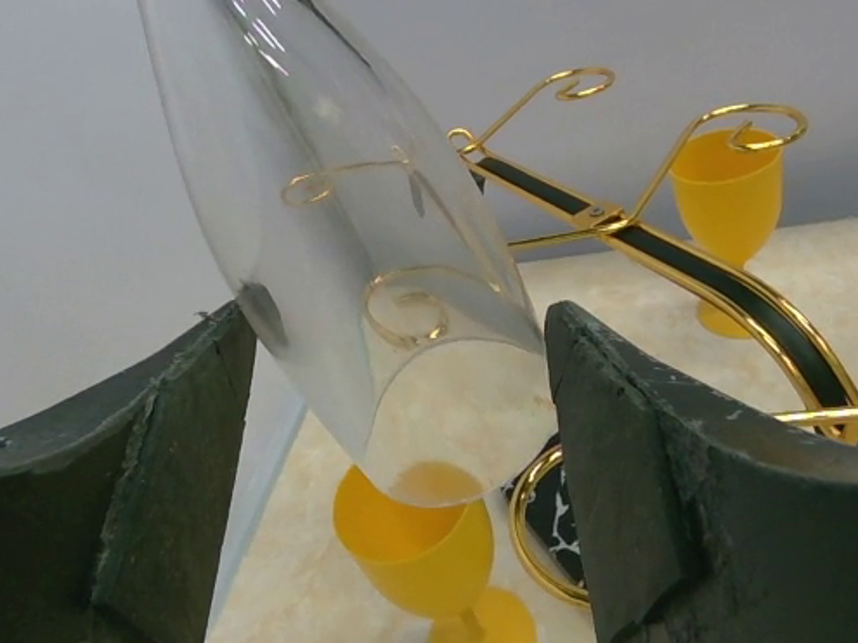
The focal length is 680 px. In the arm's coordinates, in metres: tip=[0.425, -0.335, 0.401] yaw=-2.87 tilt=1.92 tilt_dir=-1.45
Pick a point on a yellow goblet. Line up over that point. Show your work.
Yellow goblet: pixel (425, 558)
Where the gripper would land: (454, 420)
Offset right in the image ≈ -0.075 m
Offset up in the image ≈ 0.100 m (measured in the arm's xy plane; from this camera angle, the point appears below the landing spot)
Image right, in the arm's axes = (cos(yaw), sin(yaw)) = (cos(-2.87), sin(-2.87)) = (-0.963, -0.268)
Image up, in the arm's axes = (-sin(yaw), cos(yaw)) = (0.268, -0.963)
Move = offset right * image right + offset up * image up = -0.075 * (-0.963, -0.268) + 0.100 * (0.268, -0.963) = (0.099, -0.076) m
Target = tip + move = (0.425, -0.335) + (0.099, -0.076) = (0.524, -0.411) m
Length of the move = sqrt(0.099^2 + (-0.076)^2) = 0.125 m
Lined up to begin with (within 0.02 m)? 0.125 >= 0.02, so no
